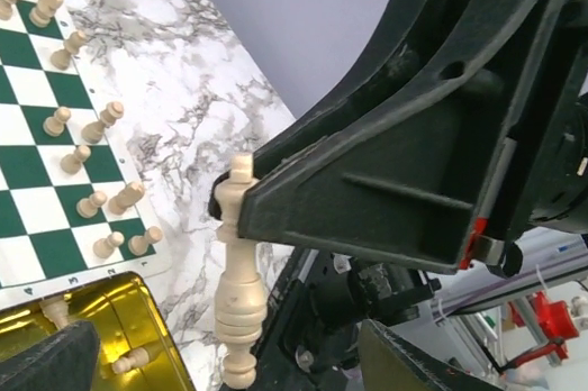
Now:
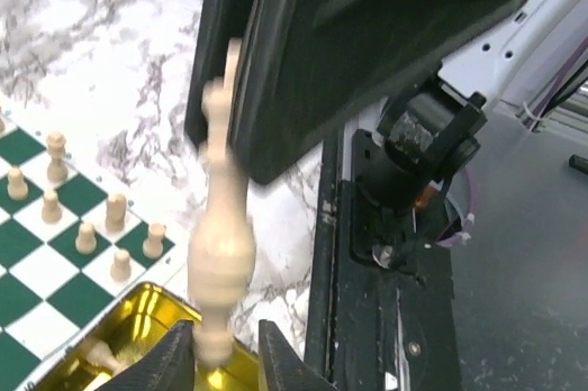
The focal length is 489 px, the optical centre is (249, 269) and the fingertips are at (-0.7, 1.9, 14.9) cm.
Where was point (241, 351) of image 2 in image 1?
[176, 371]
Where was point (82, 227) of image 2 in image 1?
[96, 194]
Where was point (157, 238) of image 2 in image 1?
[150, 241]
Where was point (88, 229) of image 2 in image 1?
[100, 199]
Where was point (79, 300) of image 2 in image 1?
[56, 252]
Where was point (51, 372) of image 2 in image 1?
[8, 307]
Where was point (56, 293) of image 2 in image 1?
[40, 235]
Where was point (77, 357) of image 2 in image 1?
[35, 304]
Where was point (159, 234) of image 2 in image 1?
[155, 238]
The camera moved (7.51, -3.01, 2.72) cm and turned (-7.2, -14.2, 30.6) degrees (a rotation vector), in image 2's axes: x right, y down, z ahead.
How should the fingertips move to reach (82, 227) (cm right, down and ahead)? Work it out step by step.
Match in image 1: (96, 194)
Lens distortion: small
Corrected for the turn = (96, 194) rotated by (7.2, 14.2, -30.6) degrees = (183, 193)
Shift in x = 183 − 82 = 101 px
Pixels from centre = 183 − 249 = -66 px
Depth = (focal length × move right − pixels from centre × move ahead) ÷ shift = (489 × 7.51 − (-66) × 2.72) ÷ 101 = (3672.39 − (-179.52)) ÷ 101 = 3851.91 ÷ 101 = 38.1 cm
Right of the camera = (x − centre x) × depth ÷ focal length = (82 − 249) × 38.1 ÷ 489 = -13.0 cm
Down from the camera = (y − centre y) × depth ÷ focal length = (227 − 269) × 38.1 ÷ 489 = -3.3 cm
Offset = (right, down, depth) − fingertips = (-13.0, -3.3, 38.1) − (-0.7, 1.9, 14.9) = (-12.3, -5.2, 23.2) cm
Between the fingers? no
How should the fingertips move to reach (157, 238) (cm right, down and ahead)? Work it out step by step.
Match in image 1: (150, 241)
Lens distortion: small
Corrected for the turn = (150, 241) rotated by (7.2, 14.2, -30.6) degrees = (250, 205)
Shift in x = 250 − 157 = 93 px
Pixels from centre = 250 − 249 = 1 px
Depth = (focal length × move right − pixels from centre × move ahead) ÷ shift = (489 × 7.51 − 1 × 2.72) ÷ 93 = (3672.39 − 2.72) ÷ 93 = 3669.67 ÷ 93 = 39.5 cm
Right of the camera = (x − centre x) × depth ÷ focal length = (157 − 249) × 39.5 ÷ 489 = -7.4 cm
Down from the camera = (y − centre y) × depth ÷ focal length = (238 − 269) × 39.5 ÷ 489 = -2.5 cm
Offset = (right, down, depth) − fingertips = (-7.4, -2.5, 39.5) − (-0.7, 1.9, 14.9) = (-6.7, -4.4, 24.6) cm
Between the fingers? no
